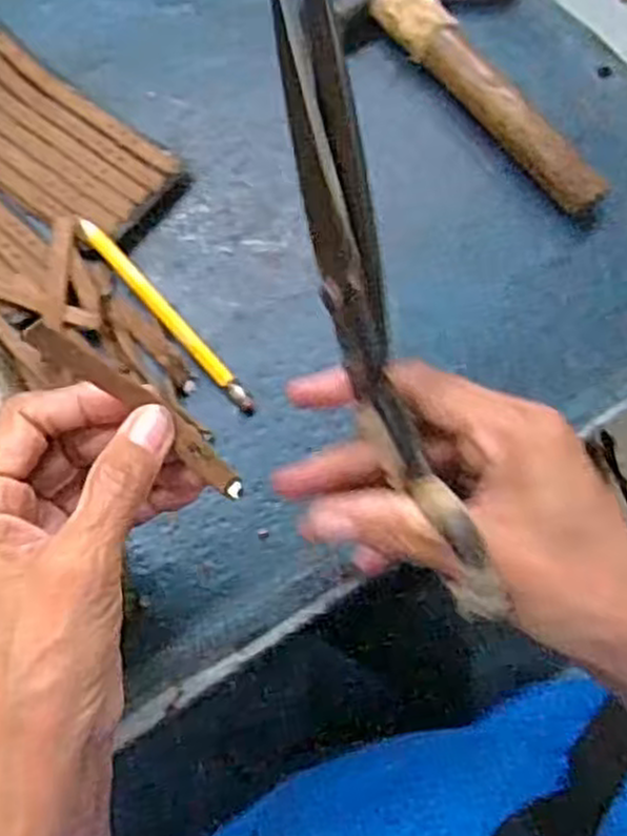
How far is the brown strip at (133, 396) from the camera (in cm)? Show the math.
Edges: (33, 325), (241, 484)
Actual size ~ 8.7 cm
Size in pixels = sqrt((241 - 33)**2 + (484 - 325)**2) = 262 px
Focal length ~ 820 px
Depth = focal length * actual size / size in pixels = 820 * 8.7 / 262 = 27.2 cm
